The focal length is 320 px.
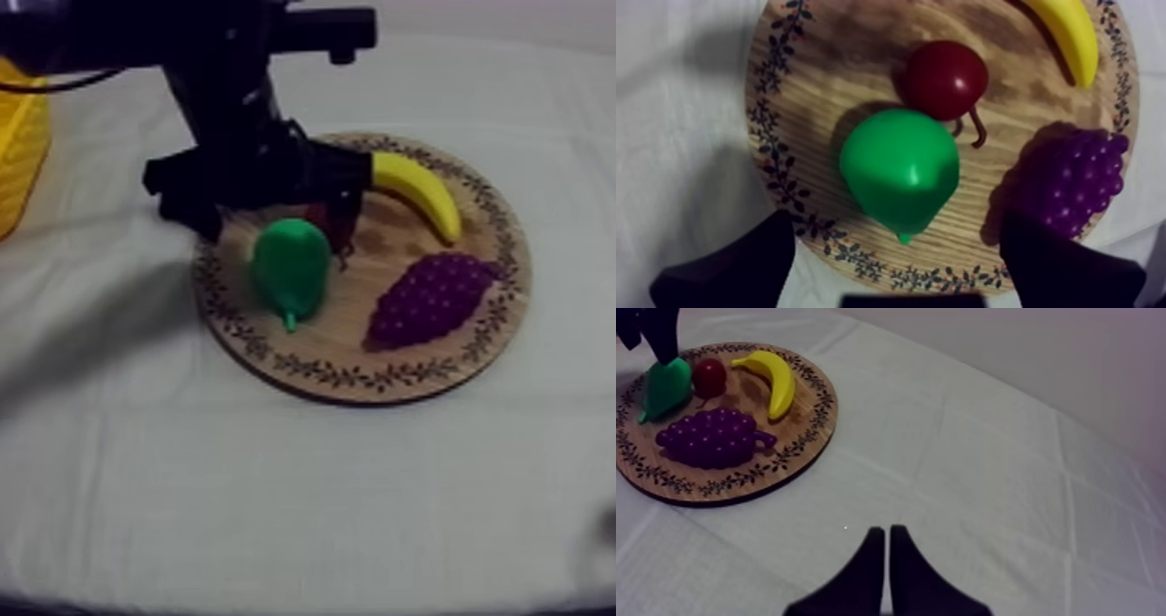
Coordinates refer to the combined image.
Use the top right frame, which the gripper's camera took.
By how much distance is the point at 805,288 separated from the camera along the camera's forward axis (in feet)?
0.783

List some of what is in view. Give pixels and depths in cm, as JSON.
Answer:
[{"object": "pear", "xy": [900, 167], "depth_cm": 16.1}, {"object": "small red fruit", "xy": [946, 80], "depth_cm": 16.9}, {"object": "wooden board", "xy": [771, 123], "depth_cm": 19.9}]

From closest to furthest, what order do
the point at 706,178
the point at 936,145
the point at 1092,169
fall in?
the point at 936,145 < the point at 1092,169 < the point at 706,178

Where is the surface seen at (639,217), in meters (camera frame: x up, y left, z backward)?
(-0.054, 0.222, -0.210)

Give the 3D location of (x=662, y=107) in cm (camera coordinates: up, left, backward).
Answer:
(3.8, 17.6, -19.4)

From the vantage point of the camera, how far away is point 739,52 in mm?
195

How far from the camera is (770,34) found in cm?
18.7

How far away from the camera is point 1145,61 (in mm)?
230

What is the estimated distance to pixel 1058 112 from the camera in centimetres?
22.7

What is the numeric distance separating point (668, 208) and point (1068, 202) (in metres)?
0.306

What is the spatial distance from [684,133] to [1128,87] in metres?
0.373

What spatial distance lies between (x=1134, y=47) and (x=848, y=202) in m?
0.285

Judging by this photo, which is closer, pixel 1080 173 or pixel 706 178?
pixel 1080 173

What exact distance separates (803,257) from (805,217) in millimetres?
41

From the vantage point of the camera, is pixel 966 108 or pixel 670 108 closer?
pixel 966 108

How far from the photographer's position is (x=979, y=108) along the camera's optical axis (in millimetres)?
220

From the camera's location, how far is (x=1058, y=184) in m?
0.194

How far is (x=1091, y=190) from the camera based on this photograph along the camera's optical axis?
0.187 metres
